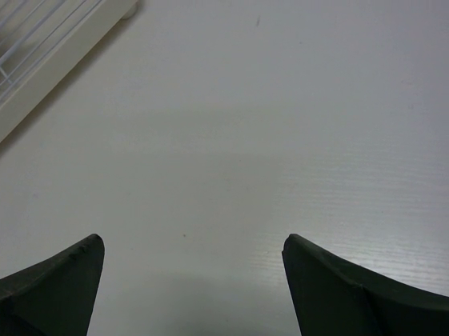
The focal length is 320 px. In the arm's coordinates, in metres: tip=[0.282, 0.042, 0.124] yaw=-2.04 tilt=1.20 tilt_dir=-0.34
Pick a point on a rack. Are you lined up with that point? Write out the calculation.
Rack: at (15, 78)
Where the gripper would land if it went straight down: (246, 270)
Gap right in the image ≈ -0.270 m
Gap up in the image ≈ 0.245 m
Image right, in the arm's axes = (cos(yaw), sin(yaw)) = (cos(-2.04), sin(-2.04)) = (-0.452, -0.892)
Image up, in the arm's axes = (-sin(yaw), cos(yaw)) = (0.892, -0.452)
Move = gap right × image right + gap up × image up = -0.270 × (-0.452, -0.892) + 0.245 × (0.892, -0.452) = (0.341, 0.130) m
Goal = tip + move = (0.282, 0.042) + (0.341, 0.130) = (0.623, 0.172) m
Length of the move = √(0.341² + 0.130²) = 0.365 m
Lined up (within 0.02 m)? 0.365 ≥ 0.02, so no
